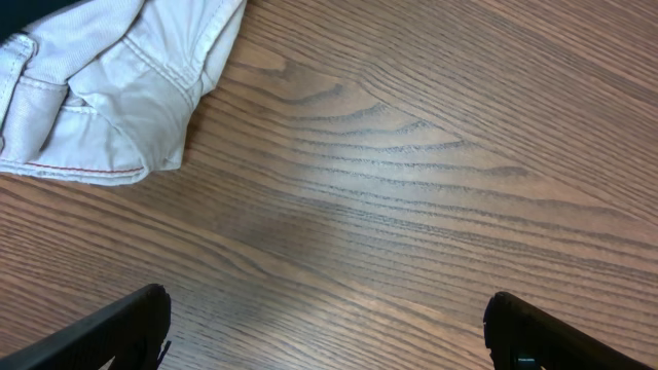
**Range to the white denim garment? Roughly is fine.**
156 mm, roughly.

